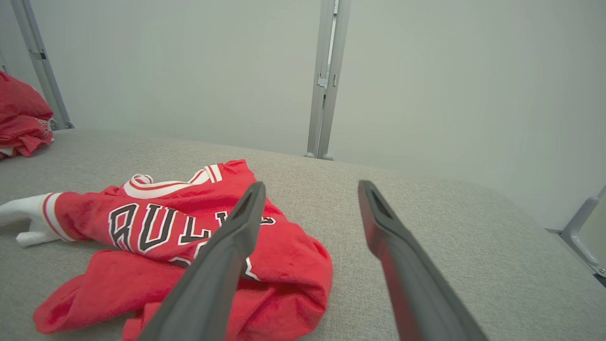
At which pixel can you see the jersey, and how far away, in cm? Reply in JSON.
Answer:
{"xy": [156, 236], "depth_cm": 19.9}

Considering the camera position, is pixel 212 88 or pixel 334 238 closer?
pixel 334 238

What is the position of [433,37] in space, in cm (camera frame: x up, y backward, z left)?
(35.8, -62.0, -35.5)

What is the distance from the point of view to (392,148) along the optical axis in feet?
2.553

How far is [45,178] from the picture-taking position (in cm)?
33.4

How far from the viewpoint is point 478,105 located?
26.78 inches

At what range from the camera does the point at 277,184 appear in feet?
1.220

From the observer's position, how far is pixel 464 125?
711mm

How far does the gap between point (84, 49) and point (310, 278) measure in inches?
41.76

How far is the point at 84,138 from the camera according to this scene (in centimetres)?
47.8

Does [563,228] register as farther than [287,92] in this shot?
Yes

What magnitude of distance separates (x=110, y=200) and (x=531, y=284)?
0.462m

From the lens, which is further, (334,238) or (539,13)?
(539,13)

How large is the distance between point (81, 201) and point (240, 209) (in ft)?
0.759

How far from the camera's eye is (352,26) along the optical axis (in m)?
0.637

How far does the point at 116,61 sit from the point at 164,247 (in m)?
0.878

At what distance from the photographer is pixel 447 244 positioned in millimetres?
296

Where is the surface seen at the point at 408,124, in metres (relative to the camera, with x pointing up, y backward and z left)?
(0.142, -0.735, -0.336)
